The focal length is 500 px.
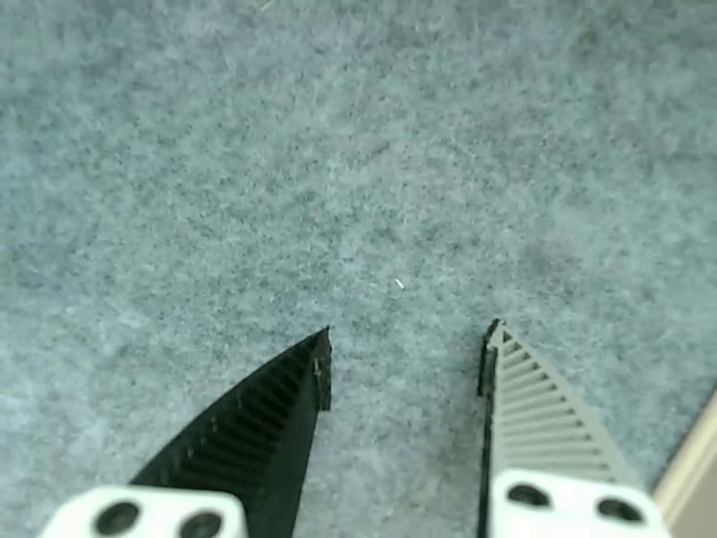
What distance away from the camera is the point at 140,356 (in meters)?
0.129

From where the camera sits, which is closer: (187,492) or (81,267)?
(187,492)

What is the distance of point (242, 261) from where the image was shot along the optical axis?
12.6 cm

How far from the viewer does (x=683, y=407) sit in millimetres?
132

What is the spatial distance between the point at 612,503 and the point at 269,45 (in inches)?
4.52

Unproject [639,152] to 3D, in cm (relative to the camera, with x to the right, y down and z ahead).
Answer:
(6.9, -2.9, 12.5)

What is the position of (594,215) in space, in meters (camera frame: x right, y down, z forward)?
(0.059, -0.014, 0.126)

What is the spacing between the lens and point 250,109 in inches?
4.82

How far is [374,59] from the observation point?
0.398 feet

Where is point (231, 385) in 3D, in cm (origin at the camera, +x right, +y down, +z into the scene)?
(-3.2, 2.9, 13.0)

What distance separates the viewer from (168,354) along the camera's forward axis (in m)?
0.129

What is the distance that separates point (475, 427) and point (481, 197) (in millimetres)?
59

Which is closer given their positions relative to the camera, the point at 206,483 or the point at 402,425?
the point at 206,483

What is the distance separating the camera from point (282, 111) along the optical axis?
12.2 cm

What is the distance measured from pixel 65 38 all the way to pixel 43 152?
2.8 centimetres

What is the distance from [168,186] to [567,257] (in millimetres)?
100

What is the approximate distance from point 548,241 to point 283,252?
0.066 m

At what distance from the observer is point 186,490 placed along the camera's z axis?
0.078 metres

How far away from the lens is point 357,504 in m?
0.134

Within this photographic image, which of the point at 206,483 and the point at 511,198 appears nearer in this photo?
the point at 206,483
